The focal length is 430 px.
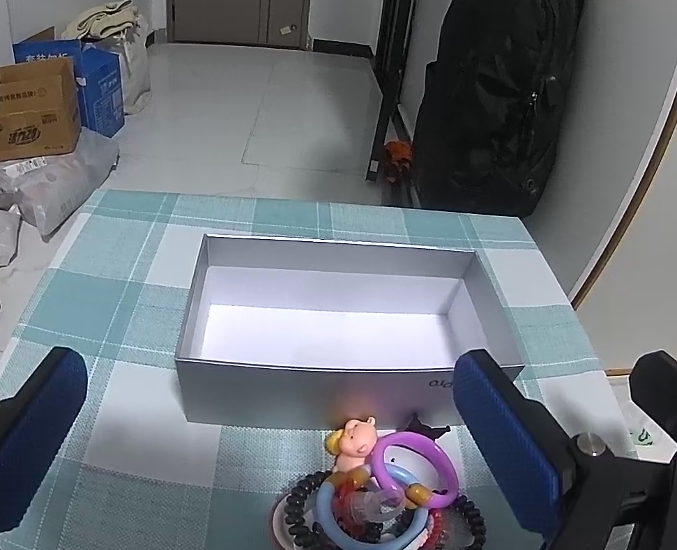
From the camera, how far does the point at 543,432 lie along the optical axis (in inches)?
3.09

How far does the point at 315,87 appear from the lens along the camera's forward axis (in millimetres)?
1821

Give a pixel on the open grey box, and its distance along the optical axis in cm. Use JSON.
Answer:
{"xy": [353, 390], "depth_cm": 20.9}

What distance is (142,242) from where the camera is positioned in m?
0.324

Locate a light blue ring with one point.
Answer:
(367, 519)

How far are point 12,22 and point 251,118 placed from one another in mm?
924

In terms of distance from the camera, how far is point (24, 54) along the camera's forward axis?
891 mm

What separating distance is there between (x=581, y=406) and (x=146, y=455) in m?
0.289

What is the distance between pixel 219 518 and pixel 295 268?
159 mm

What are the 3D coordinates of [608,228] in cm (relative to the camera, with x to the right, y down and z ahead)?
(33.3, -4.6, 44.8)

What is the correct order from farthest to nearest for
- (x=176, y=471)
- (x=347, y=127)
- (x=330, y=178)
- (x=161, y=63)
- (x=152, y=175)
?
(x=161, y=63) > (x=347, y=127) > (x=330, y=178) > (x=152, y=175) > (x=176, y=471)

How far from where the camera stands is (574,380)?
0.942 feet

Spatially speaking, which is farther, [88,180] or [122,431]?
[88,180]

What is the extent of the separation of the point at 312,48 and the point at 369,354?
2.407 m

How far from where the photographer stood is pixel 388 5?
6.273 feet

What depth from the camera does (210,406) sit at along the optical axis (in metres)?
0.212

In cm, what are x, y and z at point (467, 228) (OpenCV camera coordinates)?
(12.9, -4.3, 41.1)

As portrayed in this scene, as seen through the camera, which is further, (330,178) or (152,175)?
(330,178)

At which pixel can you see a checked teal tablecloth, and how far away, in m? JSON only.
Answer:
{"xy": [130, 470], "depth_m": 0.194}

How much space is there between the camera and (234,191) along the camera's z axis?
44.23 inches
